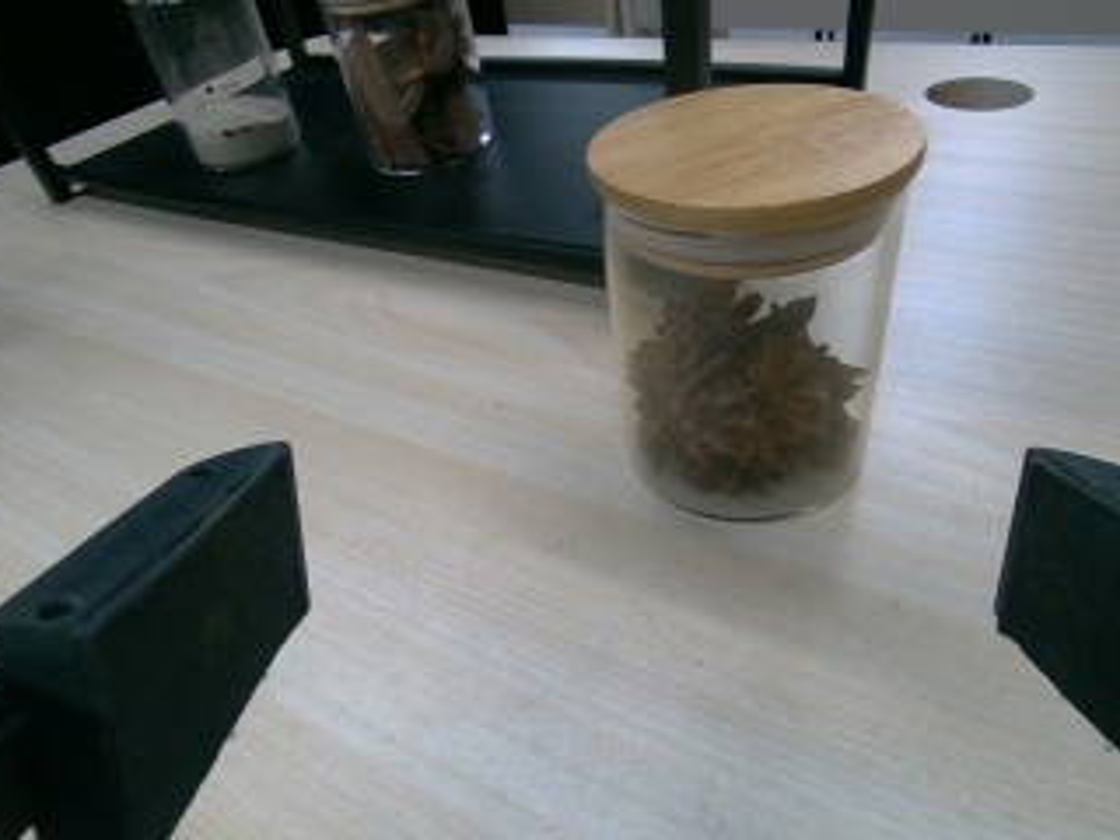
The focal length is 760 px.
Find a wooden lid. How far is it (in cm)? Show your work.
Location: (754, 159)
Endpoints: (589, 159), (922, 159)
Size in pixels = 922 - 589 = 333 px
Actual size ≈ 6.4 cm
Distance from the camera = focal length · actual size / size in pixels = 760 · 6.4 / 333 = 14.6 cm
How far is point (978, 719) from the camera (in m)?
0.146
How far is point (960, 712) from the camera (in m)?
0.147
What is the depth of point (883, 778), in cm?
14.0
